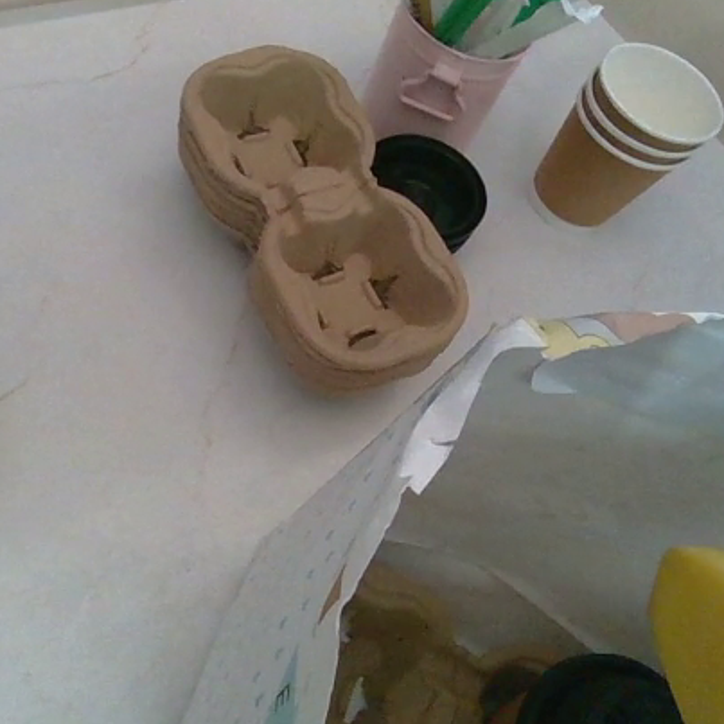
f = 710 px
Question: Sweeping a vertical line from the image's left edge toward its right, would it reach the loose black lid before the takeout coffee?
Answer: yes

Question: With a depth crop keeping only points closer than some threshold, which of the takeout coffee or the loose black lid could be kept while the other is removed?
Answer: the takeout coffee

Question: To crop this photo so the takeout coffee is cut out but the loose black lid stays in, which side should be trimmed: right or left?
Answer: right

Question: Making a collage where they overlap and the real depth order is kept, which of the loose black lid or the takeout coffee goes in front?
Answer: the takeout coffee

Question: If you slide a sheet of paper up over the printed photo from its bottom edge, which of the takeout coffee or the loose black lid gets hidden first?
Answer: the takeout coffee

Question: Suppose the image is mirrored top-to-bottom; is the loose black lid then positioned lower in it than the takeout coffee?
Answer: yes

